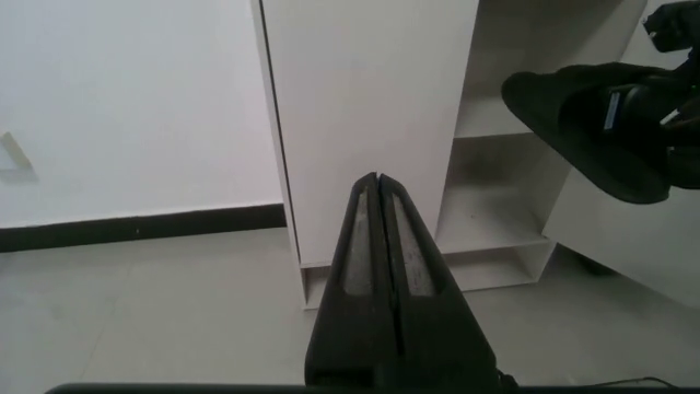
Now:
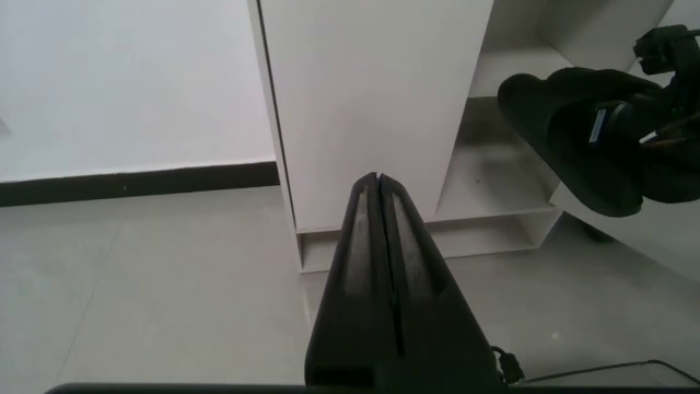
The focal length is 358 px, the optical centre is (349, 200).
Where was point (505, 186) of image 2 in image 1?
[499, 221]
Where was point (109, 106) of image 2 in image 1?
[130, 154]
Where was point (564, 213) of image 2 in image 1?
[558, 245]
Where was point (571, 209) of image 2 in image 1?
[565, 240]
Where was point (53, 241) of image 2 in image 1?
[66, 282]
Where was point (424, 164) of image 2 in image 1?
[420, 199]
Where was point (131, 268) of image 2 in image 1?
[140, 308]
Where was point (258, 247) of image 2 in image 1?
[264, 286]
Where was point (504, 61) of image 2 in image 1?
[489, 107]
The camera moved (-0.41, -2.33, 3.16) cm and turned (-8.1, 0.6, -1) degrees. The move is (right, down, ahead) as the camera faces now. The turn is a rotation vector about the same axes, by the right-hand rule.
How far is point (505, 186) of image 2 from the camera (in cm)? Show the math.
Same point in image 1: (499, 221)
Lens distortion: small
Corrected for the turn = (499, 221) rotated by (8.1, -0.6, 1) degrees = (495, 173)
Shift in y = 173 - 186 = -13 px
Pixels from centre = 173 - 200 = -27 px
Depth = (focal length * move down - pixels from centre * move ahead) / shift = (358 * (-2.33) - (-27) * 3.16) / (-13) = (-834.14 - (-85.32)) / (-13) = -748.82 / (-13) = 57.6 cm
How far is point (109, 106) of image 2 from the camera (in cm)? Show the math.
Same point in image 1: (130, 154)
Lens distortion: small
Corrected for the turn = (130, 154) rotated by (8.1, -0.6, 1) degrees = (119, 97)
Shift in x = 119 - 109 = 10 px
Pixels from centre = 119 - 349 = -230 px
Depth = (focal length * move right - pixels from centre * move ahead) / shift = (358 * (-0.41) - (-230) * 3.16) / 10 = (-146.78 - (-726.8)) / 10 = 580.02 / 10 = 58.0 cm
